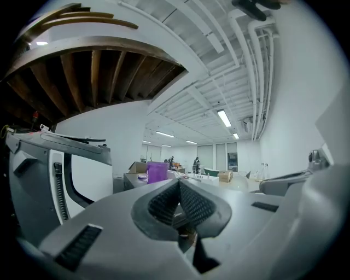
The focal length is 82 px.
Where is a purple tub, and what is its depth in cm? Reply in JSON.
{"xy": [156, 171], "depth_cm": 50.8}
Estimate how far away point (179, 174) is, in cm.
70.6
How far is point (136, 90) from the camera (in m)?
1.380
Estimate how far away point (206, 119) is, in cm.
308.2
